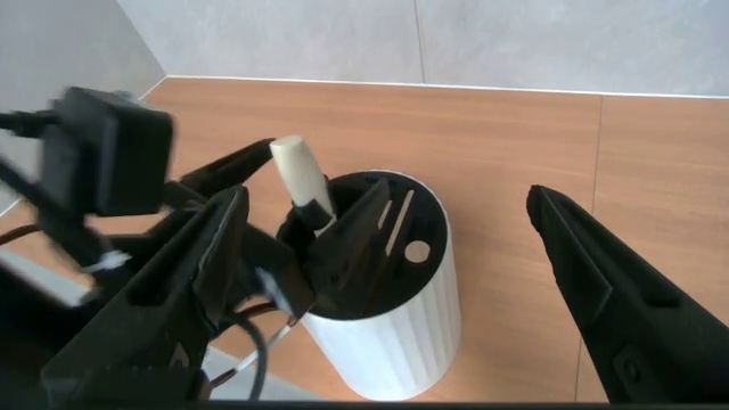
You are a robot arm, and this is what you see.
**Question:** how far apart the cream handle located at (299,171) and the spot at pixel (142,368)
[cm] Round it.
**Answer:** Looks like 18 cm.

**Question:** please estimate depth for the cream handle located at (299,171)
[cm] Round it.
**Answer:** Roughly 24 cm from the viewpoint.

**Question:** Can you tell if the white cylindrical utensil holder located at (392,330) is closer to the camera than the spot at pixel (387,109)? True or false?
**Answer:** True.

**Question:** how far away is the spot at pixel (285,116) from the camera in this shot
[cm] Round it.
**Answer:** 81 cm or so.

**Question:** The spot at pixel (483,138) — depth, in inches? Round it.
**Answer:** It's roughly 24 in from the lens.

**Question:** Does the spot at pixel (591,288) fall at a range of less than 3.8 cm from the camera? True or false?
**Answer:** False.

